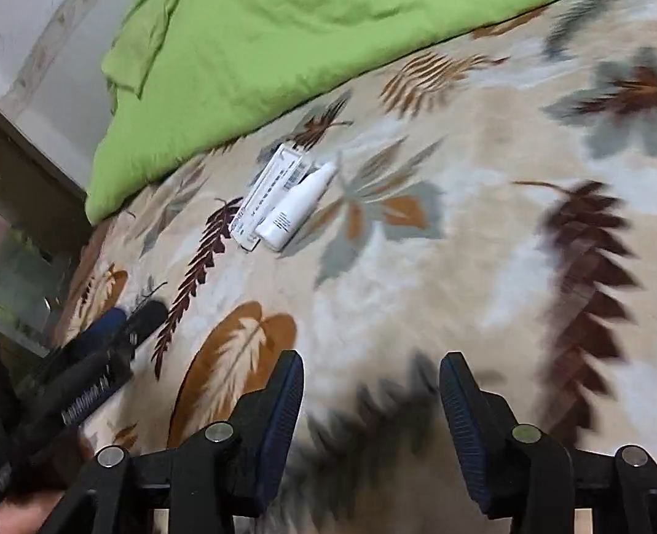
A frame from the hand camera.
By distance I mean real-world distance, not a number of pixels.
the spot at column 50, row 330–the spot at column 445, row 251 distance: 45in
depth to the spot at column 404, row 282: 10in
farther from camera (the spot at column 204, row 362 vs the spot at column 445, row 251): The spot at column 204, row 362
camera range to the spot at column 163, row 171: 25in
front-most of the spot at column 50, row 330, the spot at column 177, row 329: The spot at column 177, row 329
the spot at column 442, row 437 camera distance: 7in
